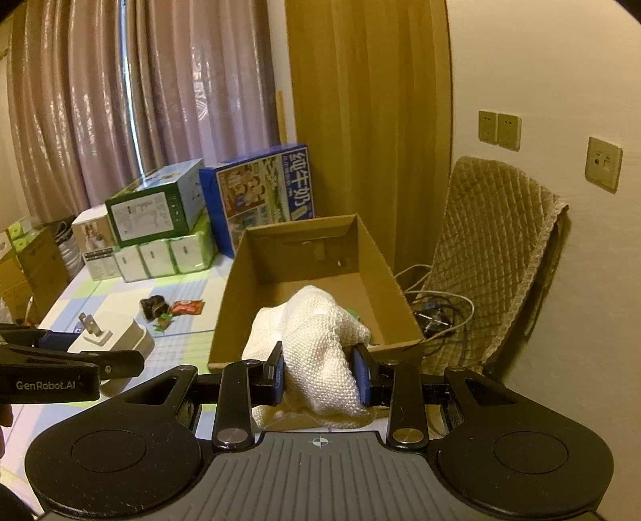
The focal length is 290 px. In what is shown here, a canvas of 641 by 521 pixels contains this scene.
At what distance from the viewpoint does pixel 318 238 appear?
56.2 cm

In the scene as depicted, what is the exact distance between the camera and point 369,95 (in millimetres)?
741

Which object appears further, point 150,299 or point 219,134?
point 219,134

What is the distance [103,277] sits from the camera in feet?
2.26

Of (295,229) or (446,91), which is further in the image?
(446,91)

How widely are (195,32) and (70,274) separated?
1.51m

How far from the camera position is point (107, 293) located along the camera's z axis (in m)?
0.63

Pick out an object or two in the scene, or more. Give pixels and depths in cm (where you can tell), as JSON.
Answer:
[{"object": "quilted chair", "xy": [492, 248], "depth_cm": 67.8}, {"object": "white knitted cloth", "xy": [317, 336], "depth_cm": 11.8}, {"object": "box", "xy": [382, 292]}]

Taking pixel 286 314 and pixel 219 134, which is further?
pixel 219 134

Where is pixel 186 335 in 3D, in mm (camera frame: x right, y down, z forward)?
(-243, 105, 502)

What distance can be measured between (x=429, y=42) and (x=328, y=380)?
3.260 feet

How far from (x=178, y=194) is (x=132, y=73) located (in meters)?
1.25

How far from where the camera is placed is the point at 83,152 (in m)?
1.24

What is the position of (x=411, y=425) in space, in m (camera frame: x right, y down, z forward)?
(0.021, 0.034, 0.061)

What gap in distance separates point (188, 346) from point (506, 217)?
74.0 cm

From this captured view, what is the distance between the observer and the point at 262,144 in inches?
59.27

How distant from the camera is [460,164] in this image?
761 mm

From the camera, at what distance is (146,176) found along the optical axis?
0.70 metres
